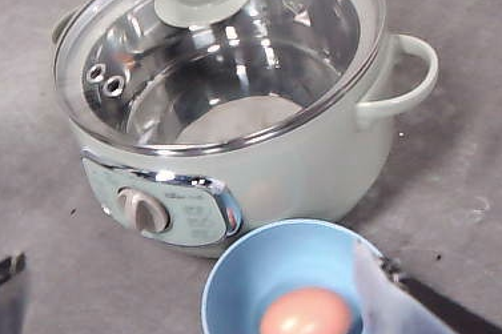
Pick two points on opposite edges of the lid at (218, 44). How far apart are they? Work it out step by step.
Real size ≈ 22.8 cm
Endpoints: (57, 81), (384, 8)
Size in pixels = √((384 − 57)² + (81 − 8)²) = 335 px
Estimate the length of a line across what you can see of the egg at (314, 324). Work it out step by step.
Real size ≈ 5.6 cm
Endpoints: (260, 324), (350, 324)
Size in pixels = 350 − 260 = 90 px
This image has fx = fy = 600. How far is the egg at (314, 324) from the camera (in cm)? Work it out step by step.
Depth = focal length × real size / size in pixels = 600 × 5.6 / 90 = 37.3 cm
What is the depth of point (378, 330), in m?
0.119
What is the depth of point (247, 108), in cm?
52.9
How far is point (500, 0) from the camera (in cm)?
57.6
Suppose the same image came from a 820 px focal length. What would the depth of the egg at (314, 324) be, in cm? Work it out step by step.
Depth = focal length × real size / size in pixels = 820 × 5.6 / 90 = 51.0 cm
